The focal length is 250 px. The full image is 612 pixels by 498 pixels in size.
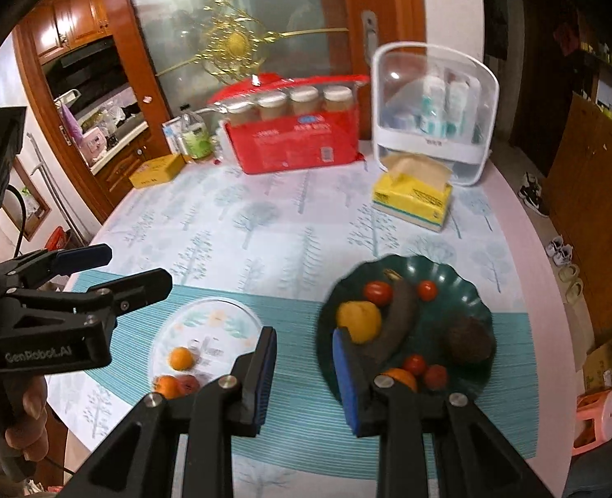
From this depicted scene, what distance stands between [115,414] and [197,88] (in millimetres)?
854

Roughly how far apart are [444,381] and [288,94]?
548 millimetres

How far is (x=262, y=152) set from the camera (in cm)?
53.0

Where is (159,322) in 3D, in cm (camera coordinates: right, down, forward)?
(-24.4, 11.8, 35.4)

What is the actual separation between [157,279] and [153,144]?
1.93 meters

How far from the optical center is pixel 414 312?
11.07 inches

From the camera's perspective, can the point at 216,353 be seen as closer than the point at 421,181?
Yes

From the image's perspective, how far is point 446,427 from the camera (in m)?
0.06

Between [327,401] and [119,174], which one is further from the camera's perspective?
[119,174]

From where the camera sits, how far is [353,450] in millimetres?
211

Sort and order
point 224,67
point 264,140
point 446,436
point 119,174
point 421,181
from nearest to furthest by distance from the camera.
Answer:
point 446,436
point 421,181
point 264,140
point 224,67
point 119,174

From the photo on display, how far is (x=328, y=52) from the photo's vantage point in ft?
1.72

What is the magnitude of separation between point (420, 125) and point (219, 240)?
0.46 m

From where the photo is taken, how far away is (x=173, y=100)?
0.64 meters

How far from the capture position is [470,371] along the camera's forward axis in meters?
0.23

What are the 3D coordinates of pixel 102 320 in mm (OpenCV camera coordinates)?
(-84, 27, 75)

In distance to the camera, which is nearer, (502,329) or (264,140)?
(502,329)

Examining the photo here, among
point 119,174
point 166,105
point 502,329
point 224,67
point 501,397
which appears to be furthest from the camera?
point 119,174

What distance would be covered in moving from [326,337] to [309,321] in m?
0.05

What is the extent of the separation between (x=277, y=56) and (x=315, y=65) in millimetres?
108

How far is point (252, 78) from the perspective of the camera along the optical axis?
0.44 m

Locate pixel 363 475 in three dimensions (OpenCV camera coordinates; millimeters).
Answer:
(65, 249, 188)

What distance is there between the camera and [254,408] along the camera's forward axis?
6.7cm
